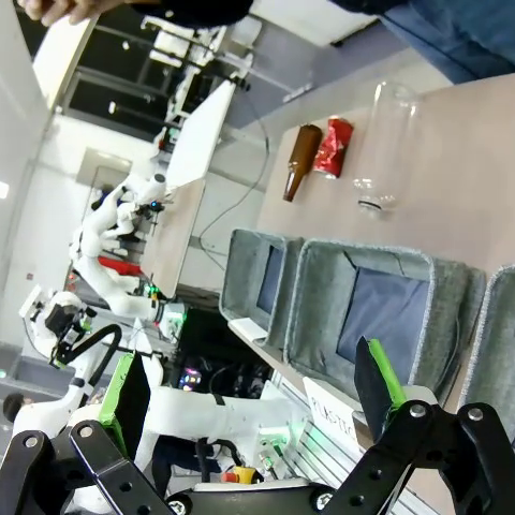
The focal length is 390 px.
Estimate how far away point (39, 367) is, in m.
4.79
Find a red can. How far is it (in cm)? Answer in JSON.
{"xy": [329, 156], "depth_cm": 78.1}
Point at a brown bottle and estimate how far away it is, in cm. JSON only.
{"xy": [308, 140], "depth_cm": 89.8}
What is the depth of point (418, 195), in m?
0.57
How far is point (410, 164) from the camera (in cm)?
59.9
